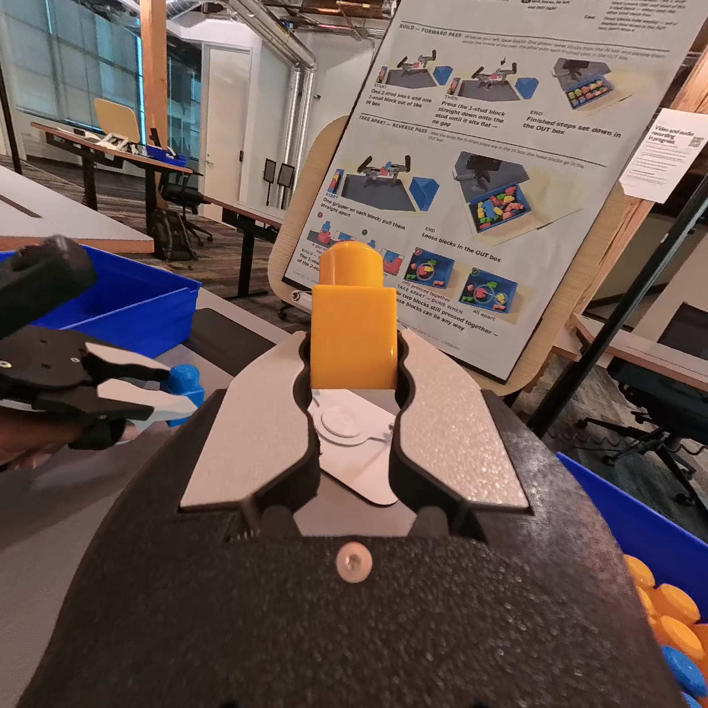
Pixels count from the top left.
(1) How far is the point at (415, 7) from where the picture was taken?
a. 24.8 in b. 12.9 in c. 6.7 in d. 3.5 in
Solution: b.
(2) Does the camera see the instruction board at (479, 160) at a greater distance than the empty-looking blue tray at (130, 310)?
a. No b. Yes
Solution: a.
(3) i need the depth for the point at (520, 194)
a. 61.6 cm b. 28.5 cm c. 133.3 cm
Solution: b.
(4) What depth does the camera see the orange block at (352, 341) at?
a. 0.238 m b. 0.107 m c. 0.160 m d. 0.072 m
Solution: b.
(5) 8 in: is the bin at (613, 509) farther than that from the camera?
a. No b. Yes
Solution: b.
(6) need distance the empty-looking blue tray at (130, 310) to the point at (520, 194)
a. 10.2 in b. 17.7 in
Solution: b.
